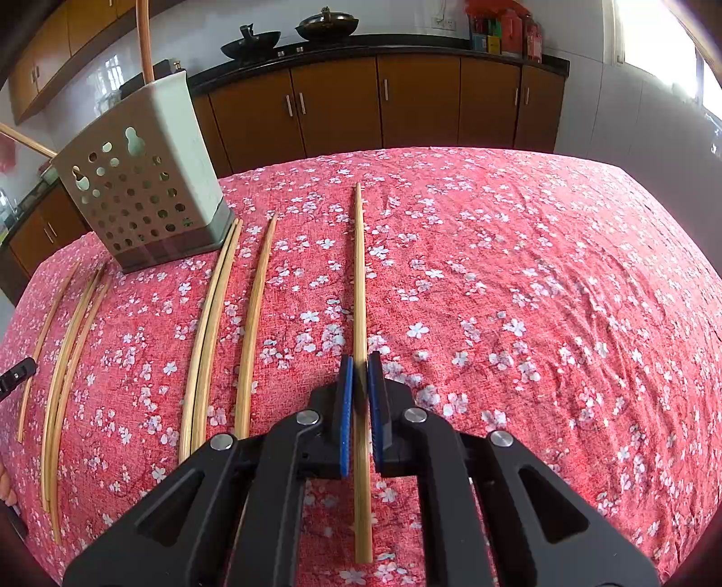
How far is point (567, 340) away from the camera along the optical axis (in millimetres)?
126

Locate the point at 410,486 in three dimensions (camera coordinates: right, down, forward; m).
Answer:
(0.020, 0.079, 0.092)

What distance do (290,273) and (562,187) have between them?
30.5cm

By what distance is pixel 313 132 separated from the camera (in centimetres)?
112.6

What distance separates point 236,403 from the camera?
0.117 m

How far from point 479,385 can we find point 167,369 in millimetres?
173

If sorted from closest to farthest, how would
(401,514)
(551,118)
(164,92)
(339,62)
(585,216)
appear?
(401,514) < (164,92) < (585,216) < (339,62) < (551,118)

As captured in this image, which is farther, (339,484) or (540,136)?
(540,136)

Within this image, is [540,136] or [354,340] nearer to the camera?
[354,340]

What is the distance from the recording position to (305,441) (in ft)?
0.234

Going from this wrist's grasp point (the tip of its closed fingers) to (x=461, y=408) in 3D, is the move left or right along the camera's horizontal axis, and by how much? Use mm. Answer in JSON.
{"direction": "right", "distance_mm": 44}

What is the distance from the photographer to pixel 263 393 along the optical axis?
12.5 centimetres

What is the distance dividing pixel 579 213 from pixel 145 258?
417mm

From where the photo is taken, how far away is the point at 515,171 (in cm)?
26.2

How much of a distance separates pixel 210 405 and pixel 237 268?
0.329 feet

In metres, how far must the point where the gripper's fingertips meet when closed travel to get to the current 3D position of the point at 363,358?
0.006

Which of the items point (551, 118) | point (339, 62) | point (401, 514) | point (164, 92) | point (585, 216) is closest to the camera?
point (401, 514)

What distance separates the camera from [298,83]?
93.0 cm

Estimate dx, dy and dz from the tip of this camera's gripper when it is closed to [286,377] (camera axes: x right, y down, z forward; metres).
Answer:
(-0.037, 0.005, 0.001)

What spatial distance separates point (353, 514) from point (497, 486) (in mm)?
66

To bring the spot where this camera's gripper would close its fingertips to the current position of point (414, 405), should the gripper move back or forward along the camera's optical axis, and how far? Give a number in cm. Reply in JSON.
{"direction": "back", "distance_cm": 4.2}

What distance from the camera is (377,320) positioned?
0.148 metres

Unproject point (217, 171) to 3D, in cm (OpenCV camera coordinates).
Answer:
(-70.6, -60.2, 115.2)

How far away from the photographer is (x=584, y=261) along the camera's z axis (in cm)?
16.4

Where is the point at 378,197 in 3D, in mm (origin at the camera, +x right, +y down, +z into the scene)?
(16, -81, 228)

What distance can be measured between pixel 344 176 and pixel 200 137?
0.469 feet

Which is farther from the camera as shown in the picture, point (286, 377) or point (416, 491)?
point (286, 377)
